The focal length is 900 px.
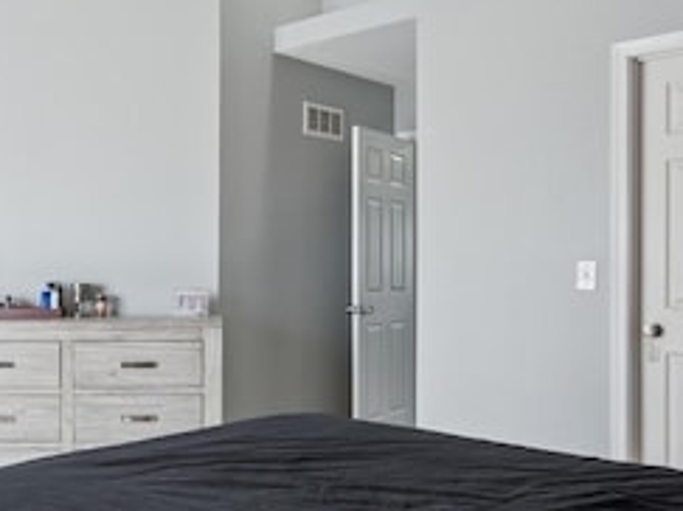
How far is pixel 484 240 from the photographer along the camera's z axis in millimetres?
4058

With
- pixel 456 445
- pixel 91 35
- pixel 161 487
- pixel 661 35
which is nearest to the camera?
pixel 161 487

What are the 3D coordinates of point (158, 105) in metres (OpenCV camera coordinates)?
(-0.93, -0.76, 4.45)

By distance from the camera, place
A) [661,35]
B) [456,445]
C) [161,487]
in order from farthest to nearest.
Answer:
[661,35], [456,445], [161,487]

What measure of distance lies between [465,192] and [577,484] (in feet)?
7.68

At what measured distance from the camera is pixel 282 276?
4895 mm

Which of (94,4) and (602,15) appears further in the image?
(94,4)

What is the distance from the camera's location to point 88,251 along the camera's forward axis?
443 centimetres

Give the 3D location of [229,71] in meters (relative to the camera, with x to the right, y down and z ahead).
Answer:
(-0.58, -0.93, 4.51)

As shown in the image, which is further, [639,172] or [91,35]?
[91,35]

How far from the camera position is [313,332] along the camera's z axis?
5148 millimetres

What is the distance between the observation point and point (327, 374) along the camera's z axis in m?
5.27

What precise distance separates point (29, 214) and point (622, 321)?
2829 mm

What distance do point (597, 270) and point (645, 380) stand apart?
461mm

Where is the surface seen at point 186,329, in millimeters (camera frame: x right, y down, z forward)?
(-709, 338, 3998)

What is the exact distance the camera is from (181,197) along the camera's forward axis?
442cm

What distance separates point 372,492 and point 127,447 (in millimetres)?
649

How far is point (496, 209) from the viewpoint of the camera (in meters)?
4.03

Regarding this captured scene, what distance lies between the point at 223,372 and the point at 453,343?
1111 mm

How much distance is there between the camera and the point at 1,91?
446 centimetres

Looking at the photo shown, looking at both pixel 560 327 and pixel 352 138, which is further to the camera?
pixel 352 138

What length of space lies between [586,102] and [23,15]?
2764mm

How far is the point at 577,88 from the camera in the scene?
3.83 m
